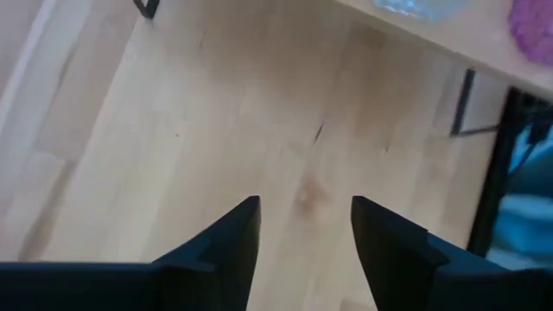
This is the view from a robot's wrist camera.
please estimate depth for the point at column 221, row 149
[1] 52.0 cm
[2] 31.8 cm
[3] 85.3 cm
[4] 19.4 cm
2
Estimate how far the point at column 221, row 149 lies from the point at column 526, row 51 in the physical scene.
[1] 53.7 cm
[2] 28.0 cm
[3] 7.6 cm
[4] 14.6 cm
2
Find the distance between the point at column 278, row 126 and the camera.
[1] 32.7 cm
[2] 14.9 cm
1
Estimate the camera's range to the point at column 85, row 149.
[1] 110.6 cm
[2] 29.9 cm
[3] 212.6 cm
[4] 57.5 cm
2
depth from camera for the point at column 506, row 186
[1] 94.3 cm
[2] 153.9 cm
[3] 35.4 cm
[4] 57.8 cm
3
